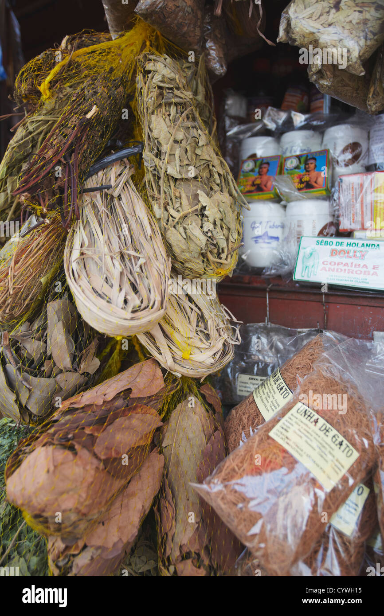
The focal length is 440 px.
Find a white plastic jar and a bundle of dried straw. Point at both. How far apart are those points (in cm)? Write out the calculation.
White plastic jar: at (262, 233), depth ~ 69.5 cm
Bundle of dried straw: at (117, 257), depth ~ 45.5 cm
Gap in the image plane ~ 20.1 cm
Depth gap = 69.5 - 45.5 = 24.0 cm
Straight-line distance = sqrt(gap in the image plane**2 + depth gap**2) = sqrt(20.1**2 + 24.0**2) = 31.3 cm
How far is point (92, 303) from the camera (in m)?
0.425
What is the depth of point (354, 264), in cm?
59.6
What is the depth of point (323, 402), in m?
0.444
